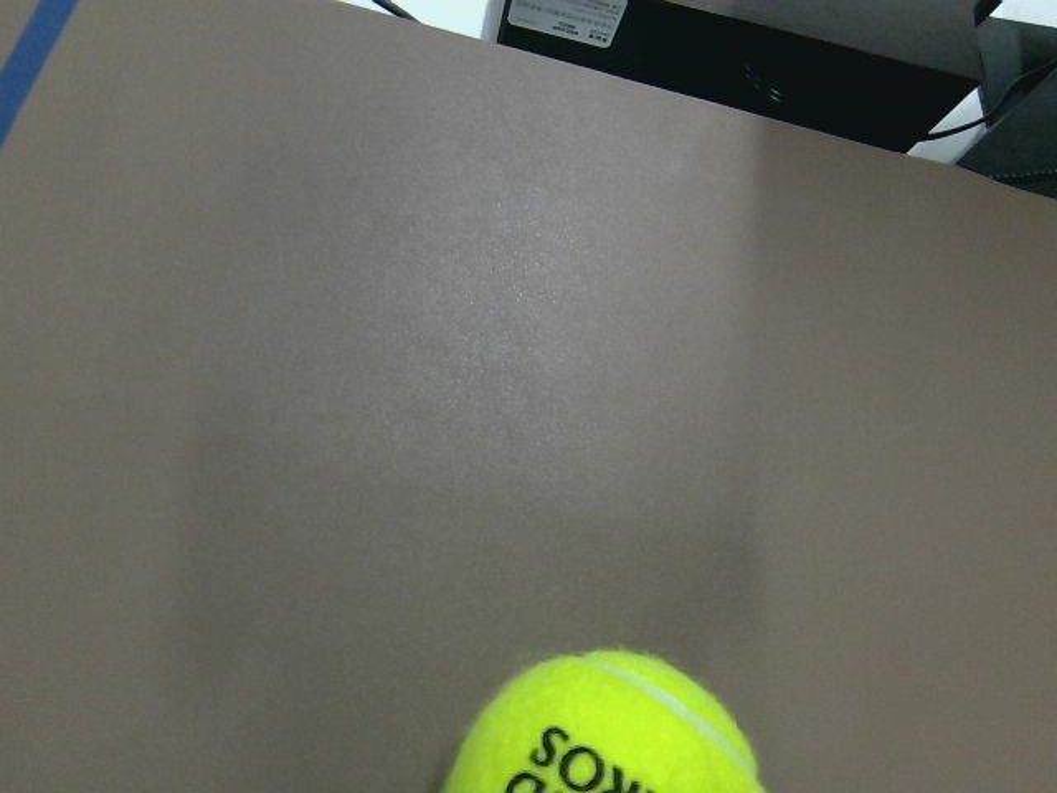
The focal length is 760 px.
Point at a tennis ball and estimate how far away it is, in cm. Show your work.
Position in the image: (606, 719)
Opposite edges: (476, 721), (734, 721)
Apparent size = 734 - 476 = 258 px
Real size ≈ 5.7 cm
Depth = focal length · real size / apparent size = 760 · 5.7 / 258 = 16.8 cm
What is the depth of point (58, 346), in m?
0.208
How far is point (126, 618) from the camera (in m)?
0.190
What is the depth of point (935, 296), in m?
0.272
